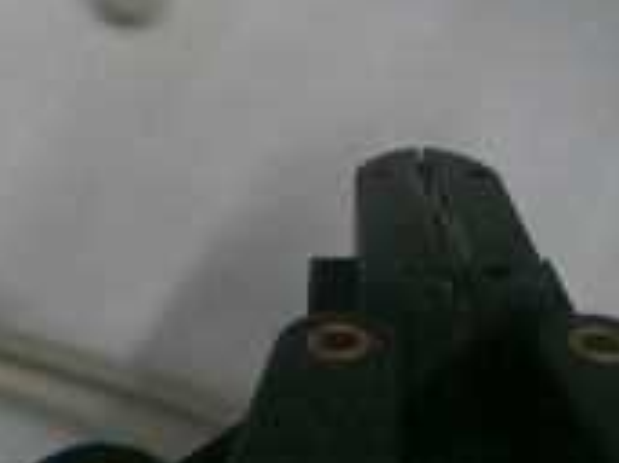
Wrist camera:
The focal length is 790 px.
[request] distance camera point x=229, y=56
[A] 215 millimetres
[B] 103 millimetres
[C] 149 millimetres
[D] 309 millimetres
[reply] C
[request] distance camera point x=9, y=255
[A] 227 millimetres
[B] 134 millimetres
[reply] B
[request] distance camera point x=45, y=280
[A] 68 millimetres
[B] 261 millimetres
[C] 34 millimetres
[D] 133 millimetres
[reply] D
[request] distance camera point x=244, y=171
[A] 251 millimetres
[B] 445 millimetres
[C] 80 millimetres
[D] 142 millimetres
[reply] D
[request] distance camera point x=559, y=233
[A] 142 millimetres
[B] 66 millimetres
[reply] A
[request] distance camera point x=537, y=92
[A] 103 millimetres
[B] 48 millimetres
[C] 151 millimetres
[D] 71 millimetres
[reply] C
